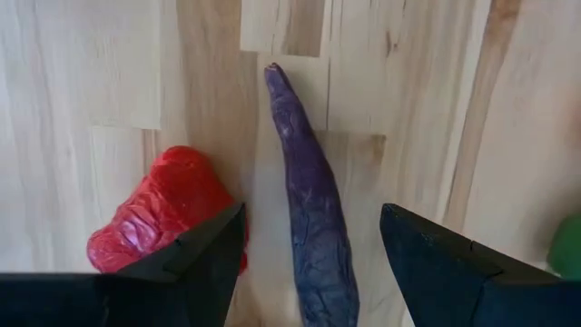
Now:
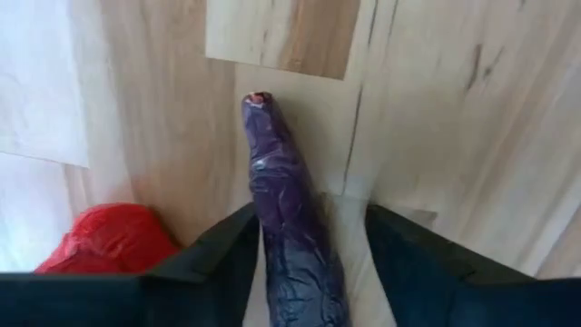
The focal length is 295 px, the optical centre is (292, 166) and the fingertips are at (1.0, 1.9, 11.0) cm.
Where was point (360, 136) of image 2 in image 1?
[332, 91]
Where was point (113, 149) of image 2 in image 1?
[179, 116]
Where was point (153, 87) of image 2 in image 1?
[208, 73]
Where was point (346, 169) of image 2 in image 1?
[327, 114]
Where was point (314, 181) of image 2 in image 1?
[309, 121]
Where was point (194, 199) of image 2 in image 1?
[232, 143]
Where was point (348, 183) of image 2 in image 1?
[329, 123]
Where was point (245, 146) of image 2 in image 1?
[266, 101]
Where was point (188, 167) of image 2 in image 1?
[228, 122]
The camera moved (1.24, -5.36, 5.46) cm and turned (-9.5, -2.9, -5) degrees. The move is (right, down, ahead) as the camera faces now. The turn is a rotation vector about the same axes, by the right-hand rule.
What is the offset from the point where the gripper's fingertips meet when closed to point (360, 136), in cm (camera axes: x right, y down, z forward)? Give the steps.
Match in image 1: (332, 91)
Lens distortion: small
With the camera's turn undone = (332, 91) rotated by (9.5, 2.9, 5) degrees = (359, 40)
Disparity in y = 40 − 136 = -96 px
Pixels from centre = 40 − 166 = -126 px
Depth = (focal length × move down − pixels from centre × move ahead) / disparity = (295 × (-5.36) − (-126) × 5.46) / (-96) = (-1581.2 − (-687.96)) / (-96) = -893.24 / (-96) = 9.3 cm
Right of the camera = (x − centre x) × depth / focal length = (360 − 292) × 9.3 / 295 = 2.1 cm
Down from the camera = (y − centre y) × depth / focal length = (136 − 166) × 9.3 / 295 = -0.9 cm
Offset = (right, down, depth) − fingertips = (2.1, -0.9, 9.3) − (1.0, 1.9, 11.0) = (1.1, -2.8, -1.7) cm
Between the fingers? no
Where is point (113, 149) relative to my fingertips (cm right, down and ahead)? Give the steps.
Match in image 1: (179, 116)
Lens distortion: small
With the camera's turn undone = (179, 116) rotated by (9.5, 2.9, 5) degrees = (198, 56)
Disparity in y = 56 − 149 = -93 px
Pixels from centre = 56 − 166 = -110 px
Depth = (focal length × move down − pixels from centre × move ahead) / disparity = (295 × (-5.36) − (-110) × 5.46) / (-93) = (-1581.2 − (-600.6)) / (-93) = -980.6 / (-93) = 10.5 cm
Right of the camera = (x − centre x) × depth / focal length = (113 − 292) × 10.5 / 295 = -6.4 cm
Down from the camera = (y − centre y) × depth / focal length = (149 − 166) × 10.5 / 295 = -0.6 cm
Offset = (right, down, depth) − fingertips = (-6.4, -0.6, 10.5) − (1.0, 1.9, 11.0) = (-7.4, -2.5, -0.5) cm
Between the fingers? no
